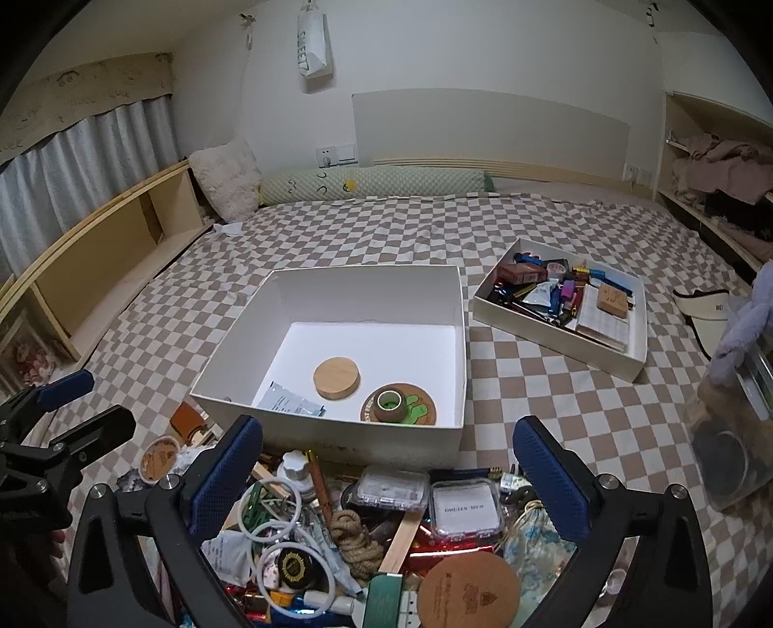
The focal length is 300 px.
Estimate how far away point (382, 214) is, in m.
0.878
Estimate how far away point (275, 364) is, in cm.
47.1
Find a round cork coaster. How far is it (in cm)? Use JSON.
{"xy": [422, 413], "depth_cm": 36.8}
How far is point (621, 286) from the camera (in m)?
0.489
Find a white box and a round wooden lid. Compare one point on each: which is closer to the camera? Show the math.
White box: at (395, 319), depth ≈ 50.1 cm
Round wooden lid: at (336, 378), depth ≈ 41.6 cm
Comparison: 41.6 < 50.1
Answer: round wooden lid
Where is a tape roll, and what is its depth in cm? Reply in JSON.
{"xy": [390, 408], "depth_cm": 36.8}
